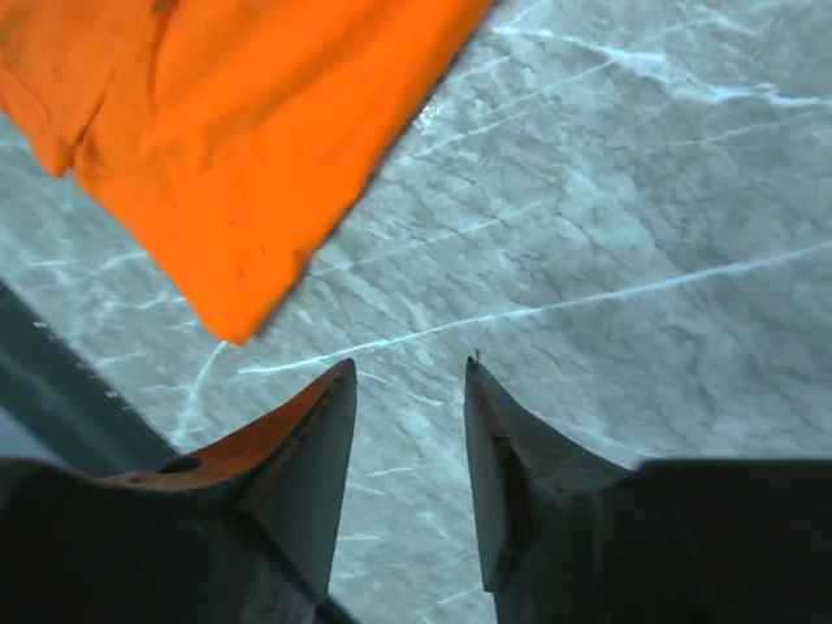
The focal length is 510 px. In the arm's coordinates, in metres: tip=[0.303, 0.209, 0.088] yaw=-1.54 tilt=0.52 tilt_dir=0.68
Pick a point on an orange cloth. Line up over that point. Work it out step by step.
Orange cloth: at (226, 124)
Going straight down, the gripper lands at: (476, 275)
Offset right in the picture: about -0.107 m
Offset up in the picture: about 0.057 m
Picture right, in the arm's axes = (cos(yaw), sin(yaw)) = (cos(-1.54), sin(-1.54)) = (0.031, -1.000)
Picture up, in the arm's axes = (-sin(yaw), cos(yaw)) = (1.000, 0.031)
Move = offset right * picture right + offset up * picture up = -0.107 * (0.031, -1.000) + 0.057 * (1.000, 0.031) = (0.054, 0.109) m
Target = tip + move = (0.303, 0.209) + (0.054, 0.109) = (0.357, 0.318) m
Length of the move = sqrt(0.054^2 + 0.109^2) = 0.122 m
Already lined up (within 0.02 m)? 0.122 >= 0.02, so no
